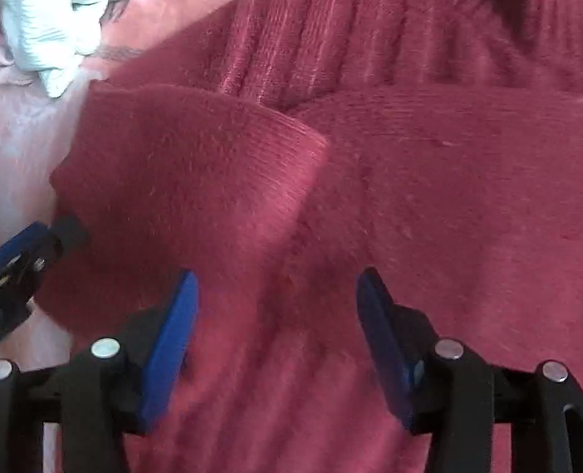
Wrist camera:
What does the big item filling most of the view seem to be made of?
Soft knitted fabric

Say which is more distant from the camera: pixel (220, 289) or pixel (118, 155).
Pixel (118, 155), by depth.

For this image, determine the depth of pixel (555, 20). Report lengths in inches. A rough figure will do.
Somewhere near 5 in.

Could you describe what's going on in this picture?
A dark red knitted garment with some ribbed areas fills most of the view, with part of it folded over. Black gripper parts with blue pads reach in from the bottom, and another dark piece with blue on it shows at the left edge. A pale, whitish item sits in the top left corner on a pinkish surface.

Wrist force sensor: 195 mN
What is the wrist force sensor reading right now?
195 mN

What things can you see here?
A dark red knitted garment, black gripper parts with blue pads, another black and blue piece at the left edge, and a pale whitish item on a pinkish surface.

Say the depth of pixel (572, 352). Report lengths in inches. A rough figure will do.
4 in from the camera.

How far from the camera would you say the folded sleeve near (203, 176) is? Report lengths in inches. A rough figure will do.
Around 6 in.

